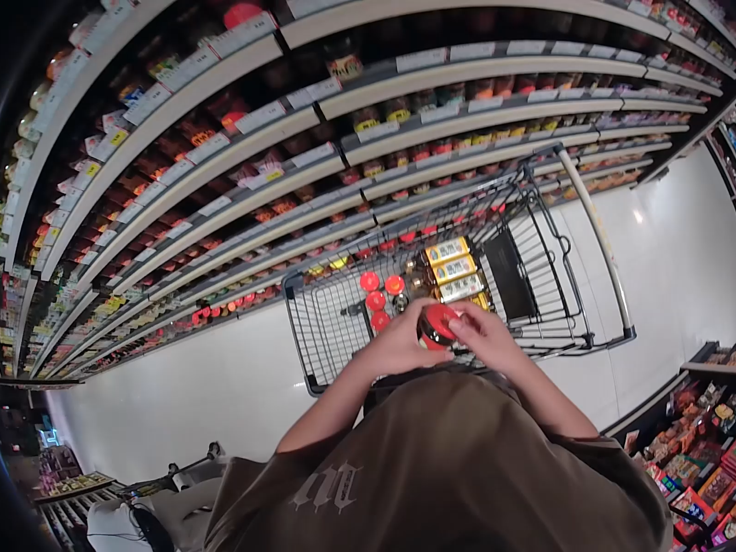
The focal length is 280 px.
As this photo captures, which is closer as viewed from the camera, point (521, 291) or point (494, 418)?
point (494, 418)

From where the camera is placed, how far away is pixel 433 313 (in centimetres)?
41.6

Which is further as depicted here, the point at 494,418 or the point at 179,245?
the point at 179,245

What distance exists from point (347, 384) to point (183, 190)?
20.81 inches

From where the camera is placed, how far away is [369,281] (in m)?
0.947

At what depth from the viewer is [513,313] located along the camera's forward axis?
77.8 centimetres

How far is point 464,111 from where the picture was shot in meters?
0.559

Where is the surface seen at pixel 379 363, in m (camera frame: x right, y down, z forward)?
(0.016, 0.127, 0.399)

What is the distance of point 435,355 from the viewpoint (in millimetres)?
401

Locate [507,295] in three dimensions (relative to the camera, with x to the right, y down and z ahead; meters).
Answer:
(0.423, 0.058, 0.792)

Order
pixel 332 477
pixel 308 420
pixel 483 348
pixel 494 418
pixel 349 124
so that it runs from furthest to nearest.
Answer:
pixel 349 124, pixel 308 420, pixel 483 348, pixel 494 418, pixel 332 477

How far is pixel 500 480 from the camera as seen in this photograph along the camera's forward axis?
18.8 centimetres

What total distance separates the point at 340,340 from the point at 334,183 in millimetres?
555

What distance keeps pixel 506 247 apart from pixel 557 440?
22.61 inches

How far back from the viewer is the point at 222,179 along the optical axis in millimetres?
580

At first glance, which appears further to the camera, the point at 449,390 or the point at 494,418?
the point at 449,390

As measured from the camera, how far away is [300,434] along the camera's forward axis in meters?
0.377

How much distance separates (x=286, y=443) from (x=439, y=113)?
717 mm

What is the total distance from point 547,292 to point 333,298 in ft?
2.373

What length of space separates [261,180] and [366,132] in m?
0.268

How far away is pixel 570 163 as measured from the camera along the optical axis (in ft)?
1.672

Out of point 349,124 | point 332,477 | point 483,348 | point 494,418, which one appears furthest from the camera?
point 349,124

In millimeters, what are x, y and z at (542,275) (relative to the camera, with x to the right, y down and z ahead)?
(436, -2, 616)
